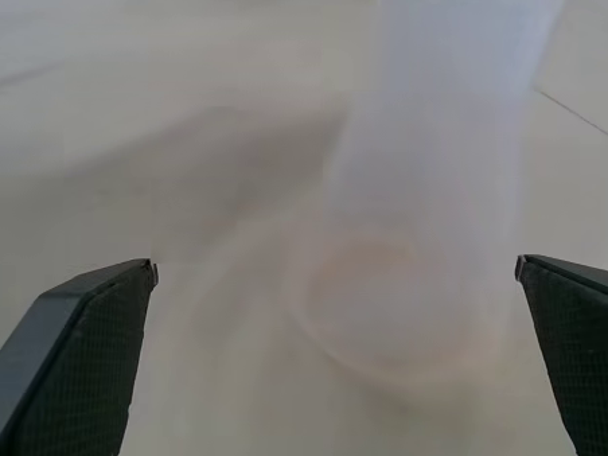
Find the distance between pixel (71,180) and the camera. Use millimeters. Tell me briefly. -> Maybe 275 millimeters.
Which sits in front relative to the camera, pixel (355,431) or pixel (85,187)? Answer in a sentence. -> Pixel (355,431) is the nearer one.
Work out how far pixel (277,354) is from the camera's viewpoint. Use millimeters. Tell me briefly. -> Roughly 197 millimeters from the viewpoint.
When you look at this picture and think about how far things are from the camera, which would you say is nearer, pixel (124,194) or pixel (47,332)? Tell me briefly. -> Should be pixel (47,332).
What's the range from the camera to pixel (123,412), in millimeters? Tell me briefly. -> Approximately 81 millimeters.
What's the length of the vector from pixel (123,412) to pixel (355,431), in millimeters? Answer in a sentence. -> That's roughly 109 millimeters.
